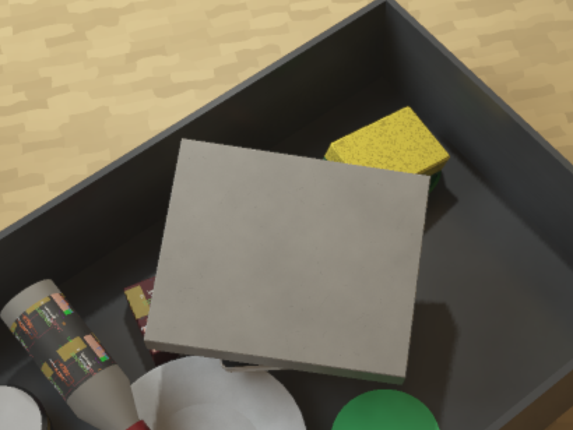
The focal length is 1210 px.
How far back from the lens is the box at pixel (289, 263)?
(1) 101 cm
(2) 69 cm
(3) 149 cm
(1) 101 cm
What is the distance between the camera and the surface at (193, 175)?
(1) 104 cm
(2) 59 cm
(1) 104 cm
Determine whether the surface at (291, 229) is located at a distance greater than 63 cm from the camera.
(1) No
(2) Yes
(2) Yes
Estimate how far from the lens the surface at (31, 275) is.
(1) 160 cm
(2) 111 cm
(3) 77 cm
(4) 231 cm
(2) 111 cm
